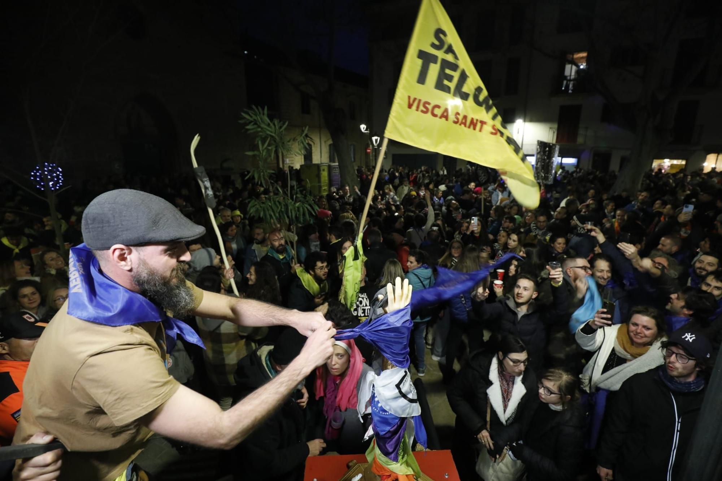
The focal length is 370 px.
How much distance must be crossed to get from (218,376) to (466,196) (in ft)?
29.2

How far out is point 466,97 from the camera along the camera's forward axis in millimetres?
3064

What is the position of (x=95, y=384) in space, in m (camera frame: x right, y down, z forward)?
(-0.97, 0.53, 1.35)

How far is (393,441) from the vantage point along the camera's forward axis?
193 cm

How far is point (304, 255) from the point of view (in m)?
6.60

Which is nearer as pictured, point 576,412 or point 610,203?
point 576,412

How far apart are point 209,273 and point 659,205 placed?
9.80 meters

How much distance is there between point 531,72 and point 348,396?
30.2 meters

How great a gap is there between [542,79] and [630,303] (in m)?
27.3

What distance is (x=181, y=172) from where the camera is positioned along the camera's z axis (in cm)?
1836

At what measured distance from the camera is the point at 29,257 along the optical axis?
509cm

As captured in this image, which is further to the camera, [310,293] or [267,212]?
[267,212]

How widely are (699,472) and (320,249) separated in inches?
229

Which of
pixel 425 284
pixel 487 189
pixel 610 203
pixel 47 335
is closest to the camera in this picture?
pixel 47 335

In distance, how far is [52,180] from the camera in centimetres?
793

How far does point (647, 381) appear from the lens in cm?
268

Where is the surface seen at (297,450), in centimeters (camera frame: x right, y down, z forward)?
(-47, 156, 274)

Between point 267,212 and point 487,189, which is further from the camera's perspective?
point 487,189

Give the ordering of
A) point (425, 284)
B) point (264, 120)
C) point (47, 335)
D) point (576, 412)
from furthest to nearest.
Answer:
point (264, 120), point (425, 284), point (576, 412), point (47, 335)

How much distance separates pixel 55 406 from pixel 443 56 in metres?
3.22

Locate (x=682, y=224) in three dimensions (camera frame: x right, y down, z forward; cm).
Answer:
(560, -28, 645)

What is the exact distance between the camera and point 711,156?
24.1 m

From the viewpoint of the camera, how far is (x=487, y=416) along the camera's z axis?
3.11 metres
